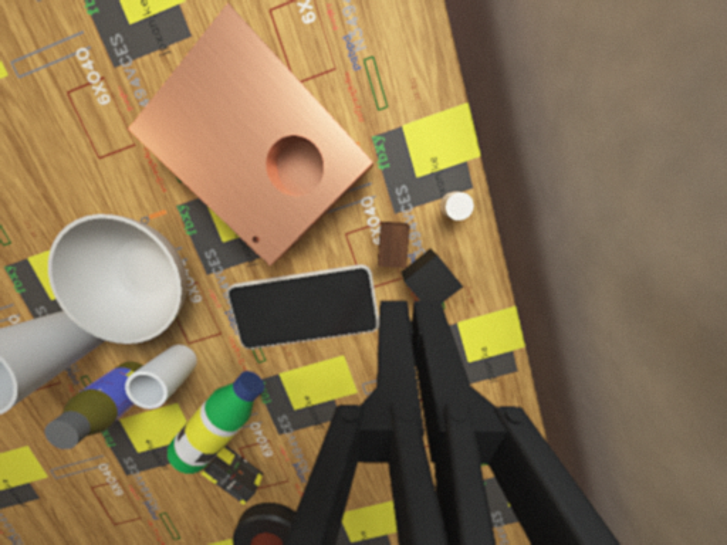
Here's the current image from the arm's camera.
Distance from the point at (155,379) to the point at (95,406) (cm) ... 5.2cm
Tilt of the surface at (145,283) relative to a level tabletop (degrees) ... 0 deg
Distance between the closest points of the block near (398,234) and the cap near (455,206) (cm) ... 3.5cm
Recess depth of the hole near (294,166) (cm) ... 3.3cm
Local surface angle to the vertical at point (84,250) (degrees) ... 29 deg
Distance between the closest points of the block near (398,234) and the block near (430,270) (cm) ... 0.7cm
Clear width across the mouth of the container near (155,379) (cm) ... 3.4cm
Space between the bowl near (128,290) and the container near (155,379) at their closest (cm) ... 2.6cm
